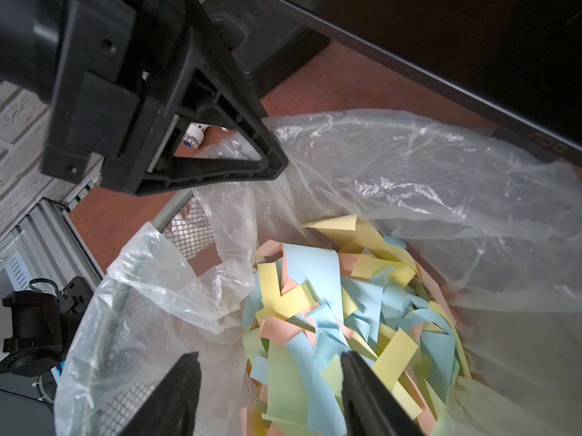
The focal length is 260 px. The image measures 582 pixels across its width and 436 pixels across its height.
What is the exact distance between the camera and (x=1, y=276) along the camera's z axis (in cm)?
50.4

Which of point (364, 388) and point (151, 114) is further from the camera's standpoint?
point (151, 114)

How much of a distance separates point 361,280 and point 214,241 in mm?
128

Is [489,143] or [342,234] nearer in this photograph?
[489,143]

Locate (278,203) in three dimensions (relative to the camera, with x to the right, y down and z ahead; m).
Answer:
(-0.011, -0.011, 0.221)

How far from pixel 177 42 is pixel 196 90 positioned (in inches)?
0.76

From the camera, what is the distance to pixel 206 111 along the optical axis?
0.387 feet

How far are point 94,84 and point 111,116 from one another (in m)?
0.011

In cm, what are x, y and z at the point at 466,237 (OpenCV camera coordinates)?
(9.3, 1.0, 14.9)

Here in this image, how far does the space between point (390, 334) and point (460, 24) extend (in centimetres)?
21.4

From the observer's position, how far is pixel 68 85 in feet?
0.286

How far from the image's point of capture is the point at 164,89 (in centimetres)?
10.1

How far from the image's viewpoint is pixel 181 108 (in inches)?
4.26

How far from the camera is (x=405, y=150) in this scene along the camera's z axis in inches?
5.14

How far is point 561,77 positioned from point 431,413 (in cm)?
21.5

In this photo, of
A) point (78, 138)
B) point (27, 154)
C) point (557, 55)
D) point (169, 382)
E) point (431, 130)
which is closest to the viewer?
point (169, 382)

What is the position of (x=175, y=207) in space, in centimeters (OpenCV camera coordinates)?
(-8.2, -0.7, 18.3)

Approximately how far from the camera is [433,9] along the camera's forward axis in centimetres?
19.3

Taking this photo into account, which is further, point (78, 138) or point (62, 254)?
point (62, 254)

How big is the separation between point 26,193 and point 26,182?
27mm

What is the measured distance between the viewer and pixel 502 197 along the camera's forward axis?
118mm

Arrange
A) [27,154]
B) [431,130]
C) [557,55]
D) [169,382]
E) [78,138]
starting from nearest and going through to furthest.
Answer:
[169,382] < [78,138] < [431,130] < [557,55] < [27,154]

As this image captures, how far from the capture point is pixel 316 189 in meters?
0.199
